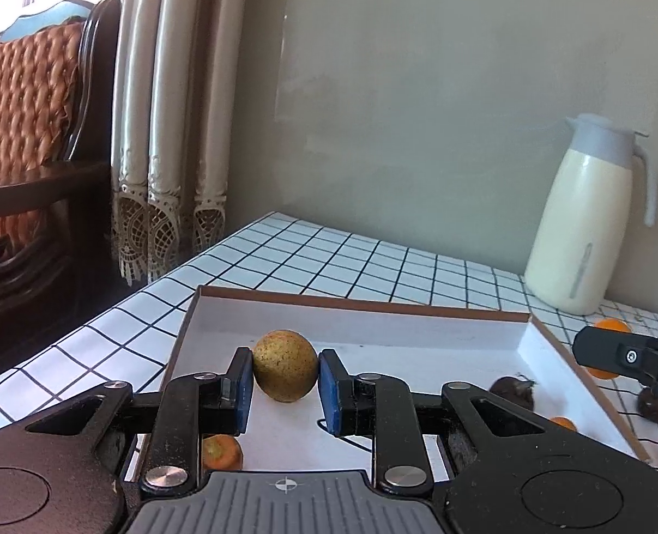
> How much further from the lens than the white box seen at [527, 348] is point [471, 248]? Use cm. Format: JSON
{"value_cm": 25.6}
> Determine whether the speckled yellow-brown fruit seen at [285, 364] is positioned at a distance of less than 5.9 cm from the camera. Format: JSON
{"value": false}
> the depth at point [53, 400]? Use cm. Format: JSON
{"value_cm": 23.1}
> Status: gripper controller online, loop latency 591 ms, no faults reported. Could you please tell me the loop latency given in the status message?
591 ms
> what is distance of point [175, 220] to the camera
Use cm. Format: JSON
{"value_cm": 63.2}
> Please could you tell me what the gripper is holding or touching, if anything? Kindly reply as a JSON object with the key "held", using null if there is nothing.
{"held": "round speckled yellow-brown item"}
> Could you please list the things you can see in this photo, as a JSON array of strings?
["black gripper with blue pads", "round speckled yellow-brown item", "shallow white box with brown edges", "orange round items", "dark purple-brown round items", "white tablecloth with black grid lines", "cream jug with grey lid and handle", "curtain with lace trim", "tufted brown armchair", "plain wall"]
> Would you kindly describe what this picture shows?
A black gripper with blue pads holds a round, speckled yellow-brown item over a shallow white box on a grid-patterned tablecloth, with a cream jug, a curtain and a tufted armchair in the background.
